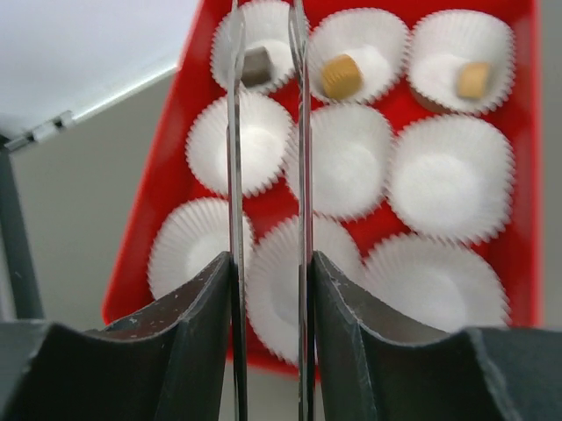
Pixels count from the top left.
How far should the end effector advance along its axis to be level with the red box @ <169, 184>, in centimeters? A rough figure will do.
approx. 7 cm
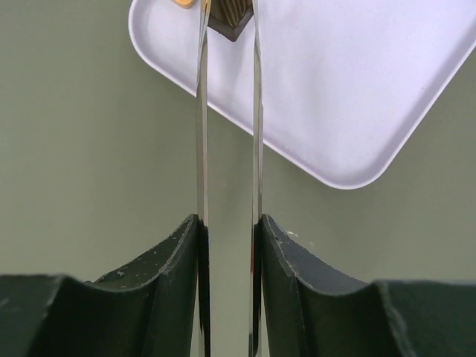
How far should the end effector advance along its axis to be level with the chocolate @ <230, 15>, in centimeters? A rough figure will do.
approx. 11 cm
